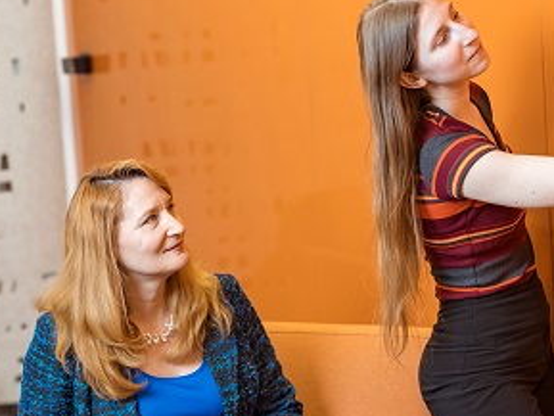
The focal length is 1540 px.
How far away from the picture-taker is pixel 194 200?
5.06 meters

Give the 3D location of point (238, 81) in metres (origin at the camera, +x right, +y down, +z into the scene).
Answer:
(-0.12, -0.38, 4.63)

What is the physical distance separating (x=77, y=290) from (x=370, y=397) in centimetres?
74

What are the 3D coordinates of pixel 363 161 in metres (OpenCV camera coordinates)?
(0.22, -0.12, 4.00)

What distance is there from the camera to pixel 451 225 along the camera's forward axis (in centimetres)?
308

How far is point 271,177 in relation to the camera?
454 centimetres

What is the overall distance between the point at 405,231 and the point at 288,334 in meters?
0.68

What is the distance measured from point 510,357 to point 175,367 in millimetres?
733

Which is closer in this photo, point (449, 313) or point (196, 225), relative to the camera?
point (449, 313)

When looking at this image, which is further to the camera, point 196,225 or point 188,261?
point 196,225

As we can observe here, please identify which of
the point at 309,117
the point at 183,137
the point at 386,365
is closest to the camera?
the point at 386,365

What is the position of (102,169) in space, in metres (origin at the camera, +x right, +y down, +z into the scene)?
(-0.38, -0.08, 3.35)

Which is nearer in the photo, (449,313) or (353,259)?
(449,313)

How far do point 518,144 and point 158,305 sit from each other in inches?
35.0

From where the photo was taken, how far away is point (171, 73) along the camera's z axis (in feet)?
16.6

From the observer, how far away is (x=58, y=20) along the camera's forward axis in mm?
5737

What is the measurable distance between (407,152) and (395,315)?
1.24 feet

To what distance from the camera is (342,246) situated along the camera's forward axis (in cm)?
419

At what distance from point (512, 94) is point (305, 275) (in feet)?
3.77

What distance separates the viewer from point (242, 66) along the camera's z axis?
4595 millimetres

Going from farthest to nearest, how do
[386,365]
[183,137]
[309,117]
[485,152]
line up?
[183,137] → [309,117] → [386,365] → [485,152]

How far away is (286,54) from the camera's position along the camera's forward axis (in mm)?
4318

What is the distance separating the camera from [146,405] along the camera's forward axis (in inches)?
129
